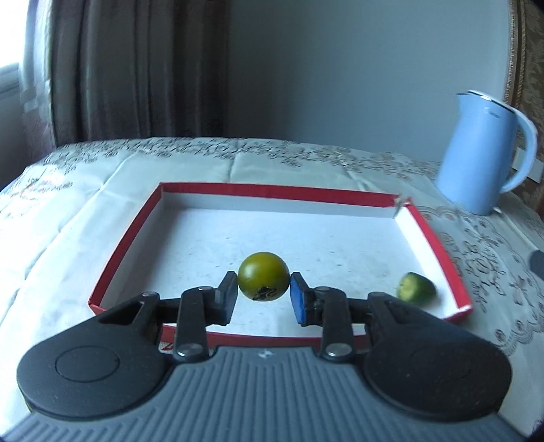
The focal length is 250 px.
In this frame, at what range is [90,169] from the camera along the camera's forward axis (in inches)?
14.79

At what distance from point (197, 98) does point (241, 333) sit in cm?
108.6

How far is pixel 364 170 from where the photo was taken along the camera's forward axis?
46.3 cm

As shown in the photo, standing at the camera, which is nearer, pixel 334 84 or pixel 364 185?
pixel 364 185

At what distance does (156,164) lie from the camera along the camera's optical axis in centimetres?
40.2

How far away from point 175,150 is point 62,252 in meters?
0.301

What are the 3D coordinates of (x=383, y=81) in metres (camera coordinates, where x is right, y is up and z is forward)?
(0.481, 0.547, 0.851)

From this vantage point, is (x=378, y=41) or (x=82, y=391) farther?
(x=378, y=41)

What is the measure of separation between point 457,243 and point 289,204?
26.0cm

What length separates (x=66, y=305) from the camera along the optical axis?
0.167 meters

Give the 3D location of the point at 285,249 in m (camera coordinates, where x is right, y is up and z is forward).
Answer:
(0.021, -0.035, 0.259)

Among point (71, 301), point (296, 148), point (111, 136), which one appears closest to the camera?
point (71, 301)

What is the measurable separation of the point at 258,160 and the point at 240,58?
87.8 centimetres

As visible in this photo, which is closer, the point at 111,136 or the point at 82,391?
the point at 82,391

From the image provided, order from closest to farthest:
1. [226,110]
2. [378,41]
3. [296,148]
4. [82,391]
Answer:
1. [82,391]
2. [296,148]
3. [378,41]
4. [226,110]

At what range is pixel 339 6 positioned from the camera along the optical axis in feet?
2.453

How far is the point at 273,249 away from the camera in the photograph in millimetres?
257

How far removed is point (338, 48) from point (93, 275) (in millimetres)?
1099

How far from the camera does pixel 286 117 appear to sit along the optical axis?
1.104 m

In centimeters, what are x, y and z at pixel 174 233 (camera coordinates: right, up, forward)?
(-9.9, -2.0, 26.4)

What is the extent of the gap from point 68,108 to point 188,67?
59.9 centimetres

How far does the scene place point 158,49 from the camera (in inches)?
26.53

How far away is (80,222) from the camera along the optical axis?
262 millimetres
